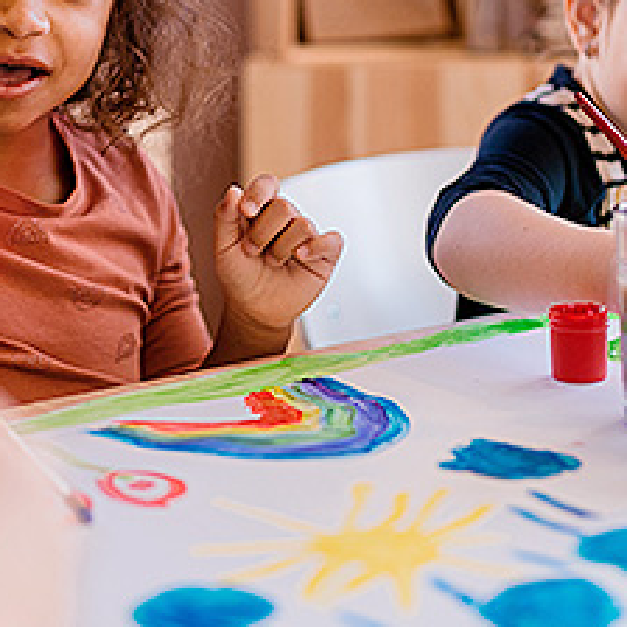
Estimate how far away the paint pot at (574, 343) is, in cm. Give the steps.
Edges: (578, 302), (578, 384)
Physical size ≈ 4.8 cm
Apparent size = 384 - 302 = 82 px
Focal length ≈ 1590 px
Depth = focal length × physical size / apparent size = 1590 × 4.8 / 82 = 93.1 cm
